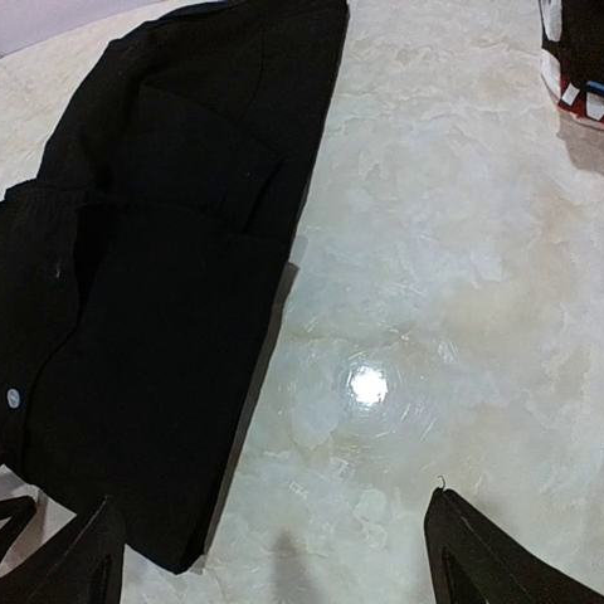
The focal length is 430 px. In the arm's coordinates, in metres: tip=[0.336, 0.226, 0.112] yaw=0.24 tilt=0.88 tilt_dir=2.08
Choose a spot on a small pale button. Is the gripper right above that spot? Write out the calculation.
Small pale button: at (14, 399)
Going straight down, the gripper lands at: (344, 496)
Gap right in the picture: about -0.184 m
Gap up in the picture: about 0.048 m
Picture right, in the arm's axes = (cos(yaw), sin(yaw)) = (cos(0.24), sin(0.24)) = (0.971, 0.238)
Picture up, in the arm's axes = (-sin(yaw), cos(yaw)) = (-0.238, 0.971)
Move = gap right * picture right + gap up * picture up = -0.184 * (0.971, 0.238) + 0.048 * (-0.238, 0.971) = (-0.190, 0.003) m
Target = tip + move = (0.336, 0.226) + (-0.190, 0.003) = (0.146, 0.229) m
Length of the move = sqrt((-0.190)^2 + 0.003^2) = 0.190 m
Lined up (within 0.02 m)? 0.190 >= 0.02, so no
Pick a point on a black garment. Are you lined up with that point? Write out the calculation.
Black garment: at (110, 313)
Going straight down, the gripper lands at: (344, 496)
Gap right in the picture: about -0.118 m
Gap up in the picture: about 0.097 m
Picture right, in the arm's axes = (cos(yaw), sin(yaw)) = (cos(0.24), sin(0.24)) = (0.971, 0.238)
Picture up, in the arm's axes = (-sin(yaw), cos(yaw)) = (-0.238, 0.971)
Move = gap right * picture right + gap up * picture up = -0.118 * (0.971, 0.238) + 0.097 * (-0.238, 0.971) = (-0.138, 0.066) m
Target = tip + move = (0.336, 0.226) + (-0.138, 0.066) = (0.198, 0.292) m
Length of the move = sqrt((-0.138)^2 + 0.066^2) = 0.153 m
Lined up (within 0.02 m)? 0.153 >= 0.02, so no
